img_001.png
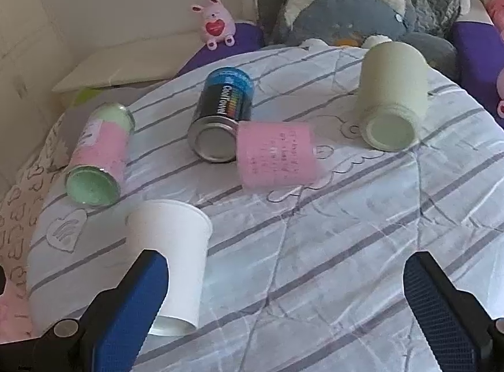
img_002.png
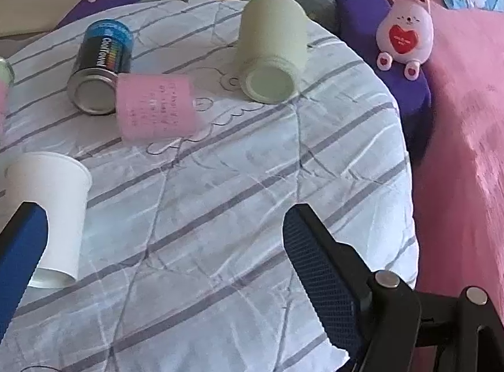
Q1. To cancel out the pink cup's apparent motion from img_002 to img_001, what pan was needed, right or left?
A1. right

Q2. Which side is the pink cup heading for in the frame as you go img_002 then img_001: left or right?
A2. right

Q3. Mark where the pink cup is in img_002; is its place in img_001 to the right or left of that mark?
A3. right

